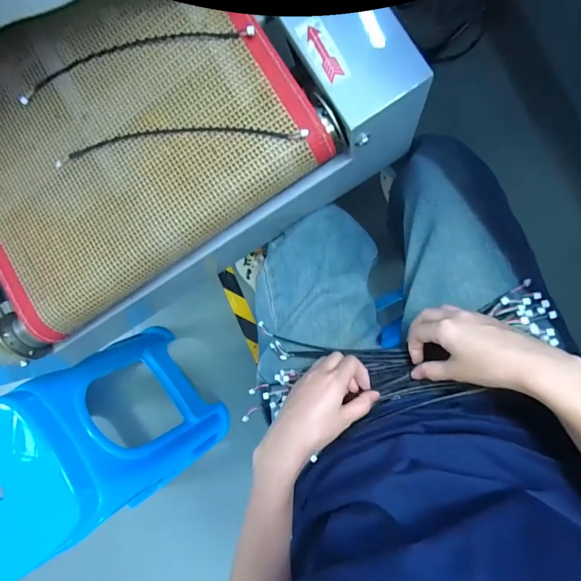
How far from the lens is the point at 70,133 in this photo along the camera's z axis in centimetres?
41.4

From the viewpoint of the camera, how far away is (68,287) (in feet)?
1.338

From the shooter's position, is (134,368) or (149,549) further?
(149,549)

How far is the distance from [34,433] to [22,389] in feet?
0.283

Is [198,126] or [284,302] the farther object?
[284,302]

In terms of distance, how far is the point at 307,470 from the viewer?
39.1 cm

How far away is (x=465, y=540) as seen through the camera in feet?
0.811

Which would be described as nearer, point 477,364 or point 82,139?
point 477,364

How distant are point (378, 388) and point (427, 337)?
83 millimetres

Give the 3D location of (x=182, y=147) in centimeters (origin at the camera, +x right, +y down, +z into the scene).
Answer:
(-11.3, -15.1, 38.8)

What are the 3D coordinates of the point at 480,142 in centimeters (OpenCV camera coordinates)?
(41.5, -32.2, 80.5)

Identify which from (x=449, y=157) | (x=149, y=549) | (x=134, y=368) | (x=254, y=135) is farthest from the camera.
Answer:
(x=149, y=549)

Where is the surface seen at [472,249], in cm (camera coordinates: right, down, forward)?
(20.6, -4.7, 41.8)

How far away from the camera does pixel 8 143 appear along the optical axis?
0.425 meters

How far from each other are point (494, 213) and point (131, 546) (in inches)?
90.44

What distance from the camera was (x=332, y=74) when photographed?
0.345 m

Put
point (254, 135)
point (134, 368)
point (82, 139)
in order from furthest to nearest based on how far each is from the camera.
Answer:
1. point (134, 368)
2. point (82, 139)
3. point (254, 135)

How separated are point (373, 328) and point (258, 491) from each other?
0.235 meters

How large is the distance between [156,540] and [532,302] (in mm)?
2299

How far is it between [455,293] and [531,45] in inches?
30.96

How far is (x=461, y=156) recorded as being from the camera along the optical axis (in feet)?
1.502

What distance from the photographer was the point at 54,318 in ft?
1.368

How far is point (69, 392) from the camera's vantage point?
667 mm
